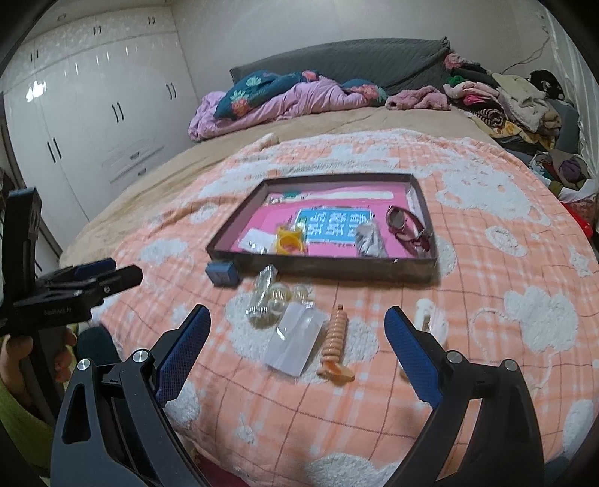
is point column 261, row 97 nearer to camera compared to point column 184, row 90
yes
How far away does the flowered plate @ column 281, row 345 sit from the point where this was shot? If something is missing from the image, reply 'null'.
null
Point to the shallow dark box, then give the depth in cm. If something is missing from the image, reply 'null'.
column 322, row 268, 26.7 centimetres
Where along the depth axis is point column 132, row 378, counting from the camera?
roughly 5.5 centimetres
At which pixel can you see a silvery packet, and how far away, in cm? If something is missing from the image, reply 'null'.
column 369, row 236, 26.9 centimetres
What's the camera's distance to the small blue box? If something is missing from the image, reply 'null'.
roughly 29.1 centimetres
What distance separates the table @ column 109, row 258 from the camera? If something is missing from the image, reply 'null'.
null
